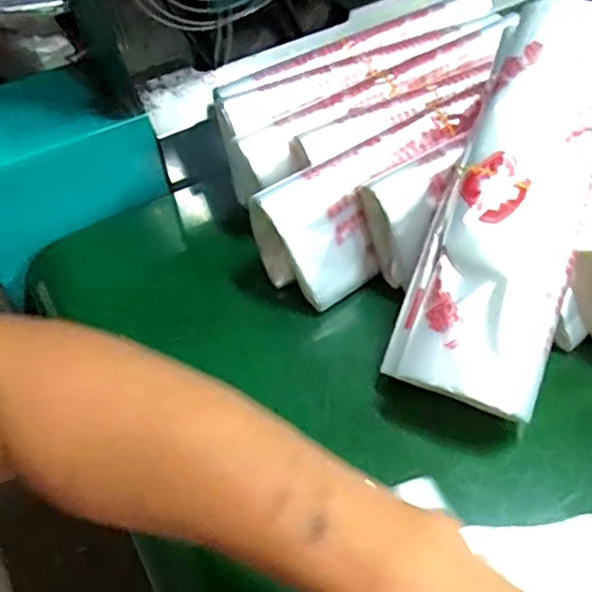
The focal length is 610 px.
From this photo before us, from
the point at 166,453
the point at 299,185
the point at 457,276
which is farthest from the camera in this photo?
the point at 299,185

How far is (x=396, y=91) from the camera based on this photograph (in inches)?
20.17

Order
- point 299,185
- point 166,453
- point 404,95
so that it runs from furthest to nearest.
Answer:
point 404,95 > point 299,185 > point 166,453

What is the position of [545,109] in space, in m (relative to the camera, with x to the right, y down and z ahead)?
(0.171, -0.128, 0.412)

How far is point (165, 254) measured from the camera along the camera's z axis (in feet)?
2.021

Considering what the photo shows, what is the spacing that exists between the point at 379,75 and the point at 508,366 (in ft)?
0.940

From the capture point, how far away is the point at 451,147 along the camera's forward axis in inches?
18.19

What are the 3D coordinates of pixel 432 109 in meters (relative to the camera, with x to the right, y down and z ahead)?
(0.109, -0.149, 0.483)

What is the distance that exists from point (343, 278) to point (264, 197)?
0.086 metres

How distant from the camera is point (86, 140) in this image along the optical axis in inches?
20.11

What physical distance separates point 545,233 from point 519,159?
5.2 cm

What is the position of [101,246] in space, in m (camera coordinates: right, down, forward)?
(-0.179, -0.045, 0.577)

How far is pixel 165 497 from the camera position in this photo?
0.225 metres

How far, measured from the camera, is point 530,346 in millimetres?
376

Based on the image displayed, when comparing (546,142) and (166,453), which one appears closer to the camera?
(166,453)

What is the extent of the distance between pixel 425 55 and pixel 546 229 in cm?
23.3

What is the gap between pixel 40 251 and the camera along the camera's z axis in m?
0.551

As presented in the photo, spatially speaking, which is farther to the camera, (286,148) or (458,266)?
(286,148)

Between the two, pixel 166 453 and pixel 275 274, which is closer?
pixel 166 453

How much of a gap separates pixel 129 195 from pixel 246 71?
155mm

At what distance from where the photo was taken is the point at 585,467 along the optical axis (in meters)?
0.371

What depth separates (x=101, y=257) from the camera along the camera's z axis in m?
0.582

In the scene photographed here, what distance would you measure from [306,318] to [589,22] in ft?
0.963
